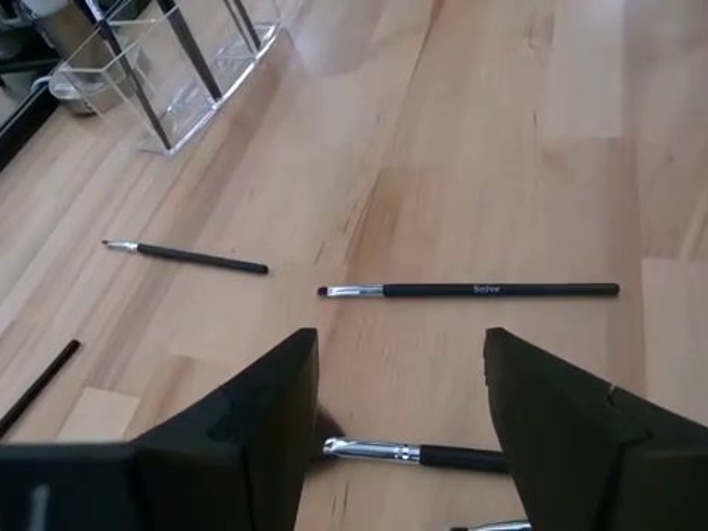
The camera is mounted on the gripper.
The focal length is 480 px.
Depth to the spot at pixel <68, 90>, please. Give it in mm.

454 millimeters.

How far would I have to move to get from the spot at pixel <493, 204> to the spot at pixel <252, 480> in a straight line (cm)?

22.3 centimeters.

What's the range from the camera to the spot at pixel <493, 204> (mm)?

257 millimeters.

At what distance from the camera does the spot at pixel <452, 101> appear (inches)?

12.4 inches.

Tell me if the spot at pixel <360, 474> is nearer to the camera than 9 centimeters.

Nope.

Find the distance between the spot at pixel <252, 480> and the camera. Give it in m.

0.061 meters.

